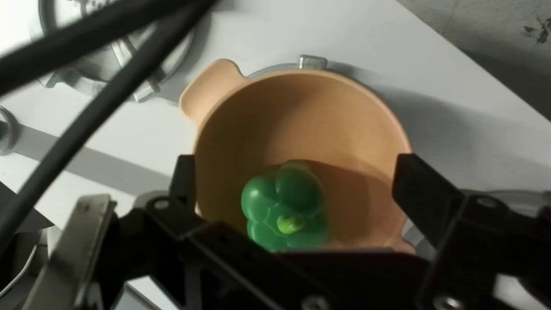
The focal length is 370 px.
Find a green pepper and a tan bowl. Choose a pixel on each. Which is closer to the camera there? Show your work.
Green pepper: pixel (281, 200), depth ≈ 19.0 cm
Tan bowl: pixel (272, 119), depth ≈ 22.7 cm
Depths: 19.0 < 22.7
Closer: green pepper
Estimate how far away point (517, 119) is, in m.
0.244
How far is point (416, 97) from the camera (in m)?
0.252
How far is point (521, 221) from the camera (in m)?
0.113
